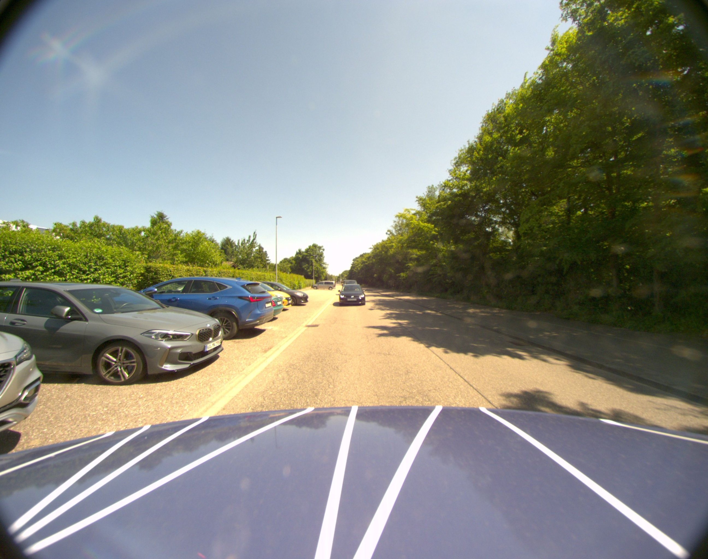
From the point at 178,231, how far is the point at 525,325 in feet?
57.2

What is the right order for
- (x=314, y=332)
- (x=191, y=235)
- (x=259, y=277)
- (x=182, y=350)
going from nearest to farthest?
(x=182, y=350), (x=314, y=332), (x=191, y=235), (x=259, y=277)

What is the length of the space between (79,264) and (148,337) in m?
6.49

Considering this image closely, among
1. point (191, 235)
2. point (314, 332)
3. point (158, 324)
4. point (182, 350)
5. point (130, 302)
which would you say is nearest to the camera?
point (182, 350)

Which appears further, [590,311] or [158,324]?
[590,311]

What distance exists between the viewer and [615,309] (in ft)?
33.0

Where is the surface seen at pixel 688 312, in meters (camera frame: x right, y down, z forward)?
(12.02, 1.10, 8.97)

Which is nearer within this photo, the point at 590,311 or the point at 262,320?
the point at 262,320

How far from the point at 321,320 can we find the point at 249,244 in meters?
21.4

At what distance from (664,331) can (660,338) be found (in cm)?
28

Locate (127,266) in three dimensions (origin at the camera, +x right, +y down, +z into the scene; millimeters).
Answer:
(-8457, -595, 9238)

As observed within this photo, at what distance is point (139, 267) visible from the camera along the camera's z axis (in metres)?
11.6

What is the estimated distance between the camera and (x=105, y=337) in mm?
3561

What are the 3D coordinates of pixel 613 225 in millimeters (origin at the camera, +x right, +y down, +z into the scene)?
(8624, -1895, 8312)

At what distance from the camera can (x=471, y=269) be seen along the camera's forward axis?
64.1ft

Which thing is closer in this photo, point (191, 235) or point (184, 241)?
point (184, 241)

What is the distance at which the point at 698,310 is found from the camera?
7.46 meters

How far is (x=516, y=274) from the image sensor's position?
1695 centimetres

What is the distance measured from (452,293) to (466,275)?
2198mm

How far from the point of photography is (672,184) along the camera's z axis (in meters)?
6.27

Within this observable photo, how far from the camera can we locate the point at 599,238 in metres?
9.78

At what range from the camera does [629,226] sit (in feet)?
24.2

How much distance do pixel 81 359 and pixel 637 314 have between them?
16.7m
